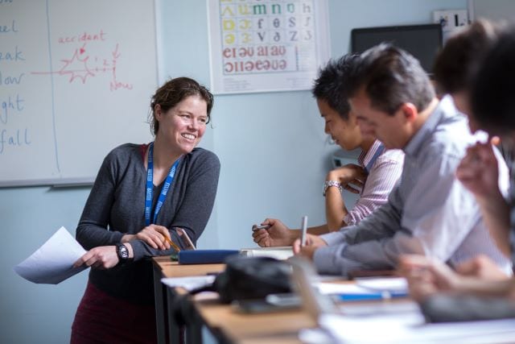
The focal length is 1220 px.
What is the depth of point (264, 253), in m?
3.42
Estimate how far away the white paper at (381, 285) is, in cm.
258.9
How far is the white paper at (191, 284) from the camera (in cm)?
299.5
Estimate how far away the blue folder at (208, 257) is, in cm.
334.7
